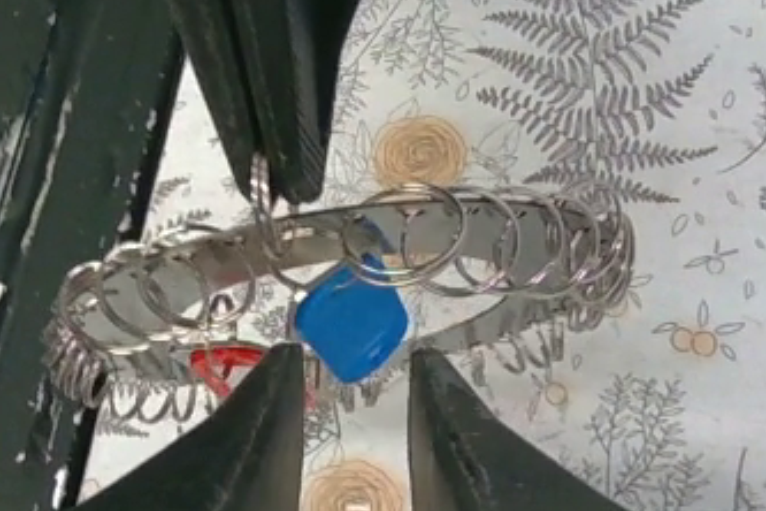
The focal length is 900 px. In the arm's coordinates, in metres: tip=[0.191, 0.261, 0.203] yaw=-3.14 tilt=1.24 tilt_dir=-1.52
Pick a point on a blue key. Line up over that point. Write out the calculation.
Blue key: at (348, 318)
Where the gripper would land: (433, 499)
Offset right in the picture ≈ -0.004 m
Offset up in the picture ≈ 0.014 m
Picture right, in the arm's axes = (cos(yaw), sin(yaw)) = (cos(-3.14), sin(-3.14)) = (-1.000, -0.002)
Picture up, in the arm's axes = (-sin(yaw), cos(yaw)) = (0.002, -1.000)
Move = offset right × picture right + offset up × picture up = -0.004 × (-1.000, -0.002) + 0.014 × (0.002, -1.000) = (0.004, -0.014) m
Goal = tip + move = (0.191, 0.261) + (0.004, -0.014) = (0.195, 0.247) m
Distance to move = √(0.004² + (-0.014)²) = 0.015 m
Lined up already (within 0.02 m)? 0.015 < 0.02, so yes
